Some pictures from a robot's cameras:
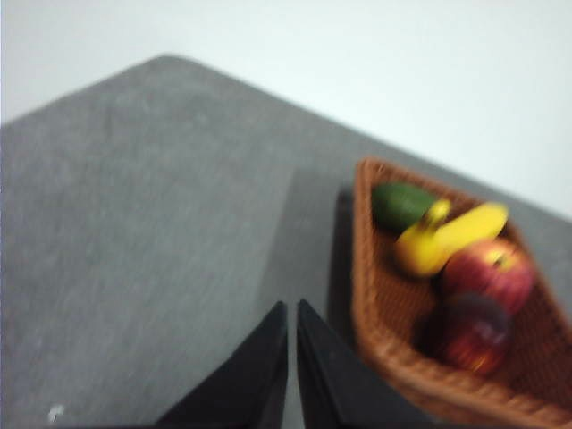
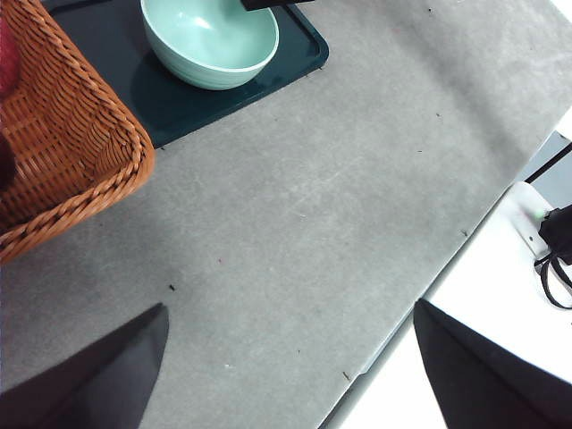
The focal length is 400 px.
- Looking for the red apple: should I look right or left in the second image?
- Left
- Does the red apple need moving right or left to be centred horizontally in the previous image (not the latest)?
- Left
